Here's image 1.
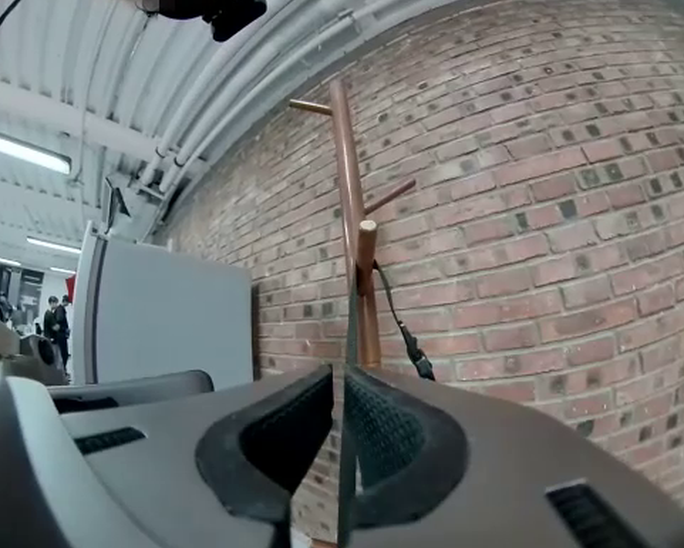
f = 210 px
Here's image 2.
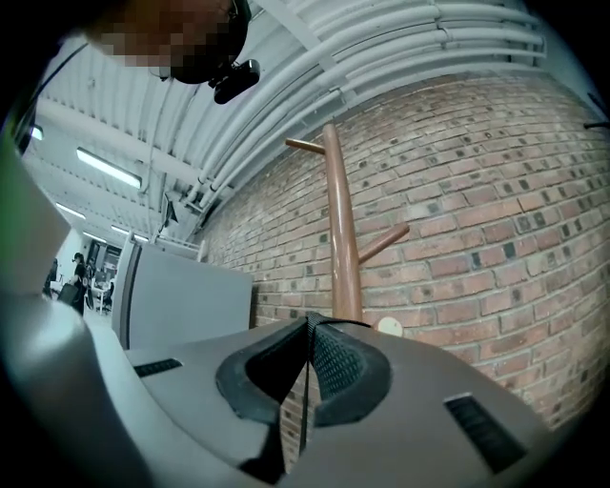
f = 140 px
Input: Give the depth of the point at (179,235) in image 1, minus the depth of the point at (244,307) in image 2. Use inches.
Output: 43.1 in
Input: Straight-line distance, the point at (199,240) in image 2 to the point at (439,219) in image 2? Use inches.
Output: 121.2 in
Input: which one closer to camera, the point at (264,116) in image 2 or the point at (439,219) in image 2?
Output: the point at (439,219) in image 2
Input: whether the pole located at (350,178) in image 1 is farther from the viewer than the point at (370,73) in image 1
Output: no
